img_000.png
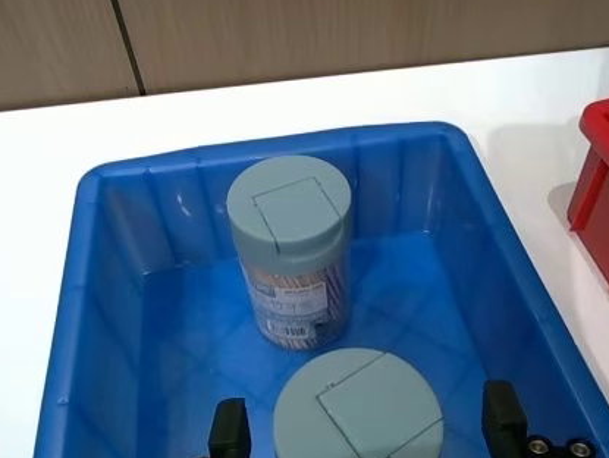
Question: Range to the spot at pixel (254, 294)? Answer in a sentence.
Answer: The spot at pixel (254, 294) is at a depth of 9.7 inches.

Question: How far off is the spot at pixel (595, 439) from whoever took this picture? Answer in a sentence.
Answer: From the viewpoint of this photo, the spot at pixel (595, 439) is 6.7 inches away.

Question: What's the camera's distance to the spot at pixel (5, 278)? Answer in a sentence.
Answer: The spot at pixel (5, 278) appears at a camera distance of 12.7 inches.

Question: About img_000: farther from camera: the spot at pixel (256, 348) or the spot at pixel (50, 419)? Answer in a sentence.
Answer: Of the two, the spot at pixel (256, 348) and the spot at pixel (50, 419), the farther is the spot at pixel (256, 348).

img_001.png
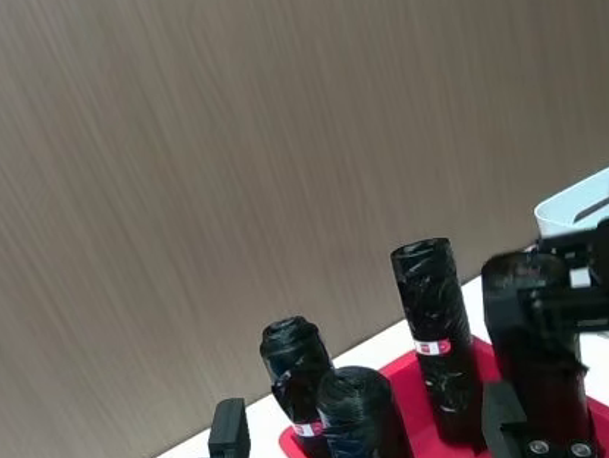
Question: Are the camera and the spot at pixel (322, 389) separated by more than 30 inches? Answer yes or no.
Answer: No

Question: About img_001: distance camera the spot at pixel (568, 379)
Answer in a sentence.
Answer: Along the camera's viewing axis, the spot at pixel (568, 379) is 11.8 inches out.

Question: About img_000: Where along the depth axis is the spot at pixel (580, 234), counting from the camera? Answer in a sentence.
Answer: From the lens, the spot at pixel (580, 234) is about 12.3 inches away.

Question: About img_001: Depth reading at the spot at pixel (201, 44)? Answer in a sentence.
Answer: The picture puts the spot at pixel (201, 44) at a depth of 20.5 inches.

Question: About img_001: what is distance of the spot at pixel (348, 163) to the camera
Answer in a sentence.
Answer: The range from the camera to the spot at pixel (348, 163) is 23.6 inches.

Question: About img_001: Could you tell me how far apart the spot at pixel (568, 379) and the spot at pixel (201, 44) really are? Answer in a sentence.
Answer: The estimated distance from the spot at pixel (201, 44) to the spot at pixel (568, 379) is 15.9 inches.

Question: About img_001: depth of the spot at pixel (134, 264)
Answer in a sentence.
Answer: Relative to the camera, the spot at pixel (134, 264) sits at a depth of 21.1 inches.

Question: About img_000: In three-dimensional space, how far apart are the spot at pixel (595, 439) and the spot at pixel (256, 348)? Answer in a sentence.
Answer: The distance from the spot at pixel (595, 439) to the spot at pixel (256, 348) is 6.0 inches.

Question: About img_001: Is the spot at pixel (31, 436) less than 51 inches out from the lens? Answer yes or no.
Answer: Yes

